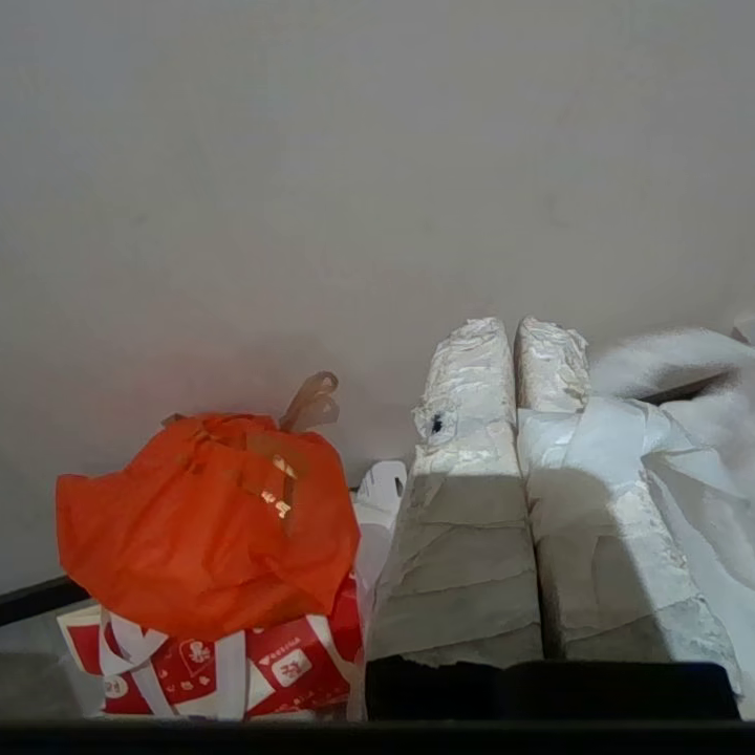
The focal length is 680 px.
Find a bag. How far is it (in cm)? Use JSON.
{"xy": [209, 536], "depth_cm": 53.2}
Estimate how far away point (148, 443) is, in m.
0.61
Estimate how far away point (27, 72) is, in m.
0.43
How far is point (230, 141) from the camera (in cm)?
49.8
